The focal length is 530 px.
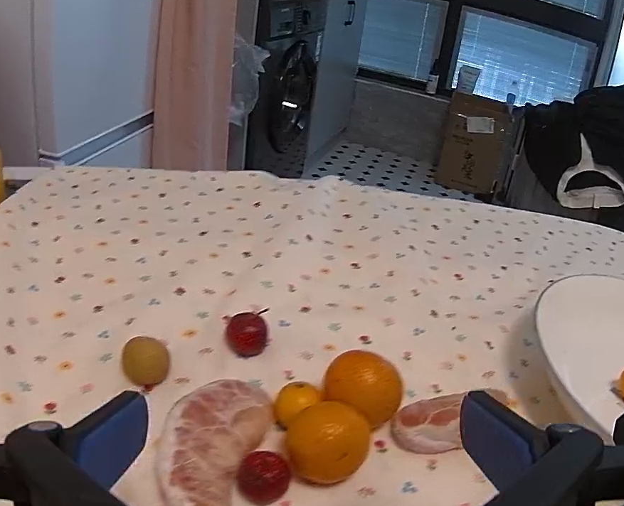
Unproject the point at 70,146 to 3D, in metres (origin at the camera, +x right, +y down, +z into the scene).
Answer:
(-0.458, -0.206, 0.924)

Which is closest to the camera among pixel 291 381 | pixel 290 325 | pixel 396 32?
pixel 291 381

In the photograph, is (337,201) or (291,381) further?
(337,201)

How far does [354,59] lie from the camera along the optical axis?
2.619 m

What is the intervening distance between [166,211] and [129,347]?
0.657ft

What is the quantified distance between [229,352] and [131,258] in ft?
0.401

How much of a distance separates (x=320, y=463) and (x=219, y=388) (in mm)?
65

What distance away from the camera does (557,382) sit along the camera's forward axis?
0.266 m

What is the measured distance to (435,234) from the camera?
481 mm

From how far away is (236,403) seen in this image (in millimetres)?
255

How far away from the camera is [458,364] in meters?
0.326

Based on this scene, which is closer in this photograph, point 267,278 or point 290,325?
point 290,325

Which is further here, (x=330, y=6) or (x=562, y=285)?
(x=330, y=6)

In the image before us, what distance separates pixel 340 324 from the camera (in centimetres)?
34.6

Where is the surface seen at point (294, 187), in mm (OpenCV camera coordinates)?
(-16, -63, 504)

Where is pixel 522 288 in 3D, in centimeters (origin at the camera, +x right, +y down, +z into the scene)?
(17.5, 2.9, 41.6)

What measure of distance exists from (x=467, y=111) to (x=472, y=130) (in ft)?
0.351

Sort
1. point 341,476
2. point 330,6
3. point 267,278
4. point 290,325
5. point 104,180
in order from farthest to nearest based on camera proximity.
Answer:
point 330,6 → point 104,180 → point 267,278 → point 290,325 → point 341,476

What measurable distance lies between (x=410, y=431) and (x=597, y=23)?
2.740 m

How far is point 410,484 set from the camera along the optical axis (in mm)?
241

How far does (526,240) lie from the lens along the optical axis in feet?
1.645

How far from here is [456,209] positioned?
0.538m

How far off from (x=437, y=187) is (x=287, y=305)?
7.428ft
